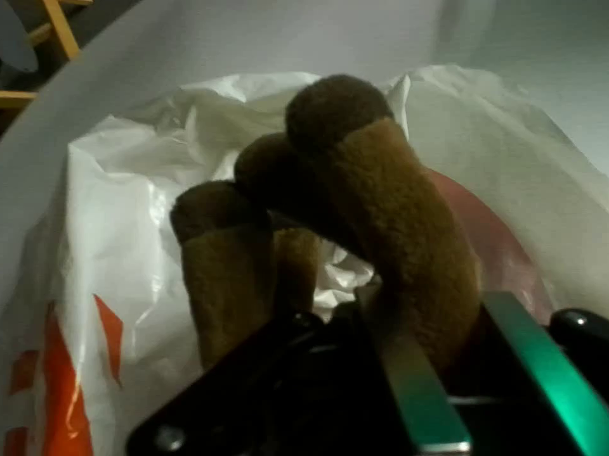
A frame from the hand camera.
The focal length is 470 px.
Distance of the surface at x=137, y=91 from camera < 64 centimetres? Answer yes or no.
yes
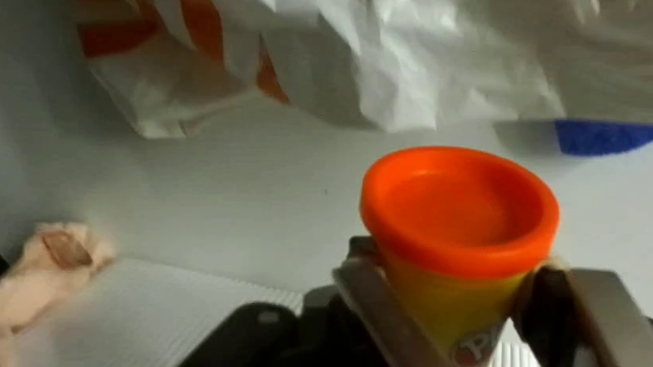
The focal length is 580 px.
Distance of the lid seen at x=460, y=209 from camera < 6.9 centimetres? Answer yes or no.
no
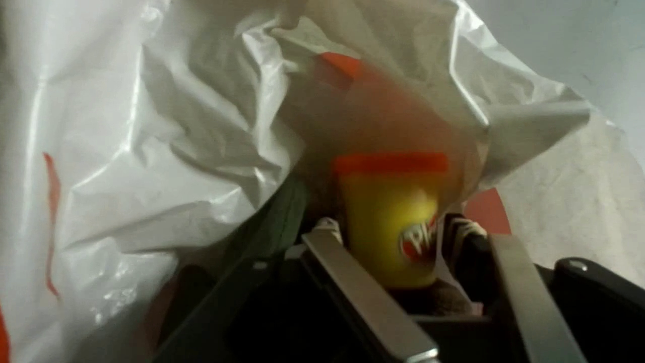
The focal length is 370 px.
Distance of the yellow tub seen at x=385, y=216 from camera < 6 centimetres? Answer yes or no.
no
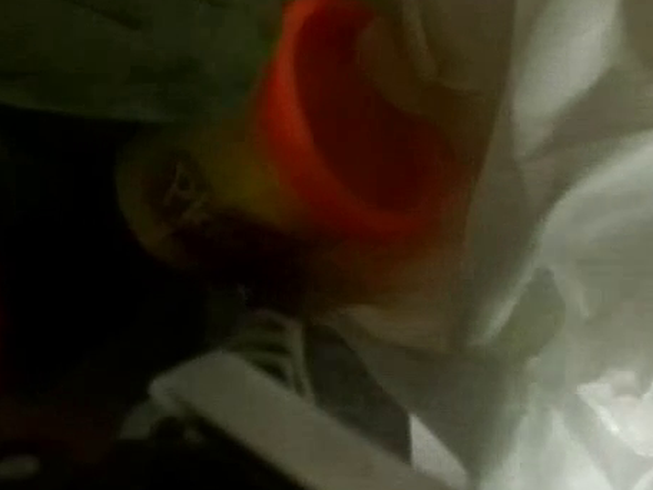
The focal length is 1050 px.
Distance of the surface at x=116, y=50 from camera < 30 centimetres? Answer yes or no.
yes
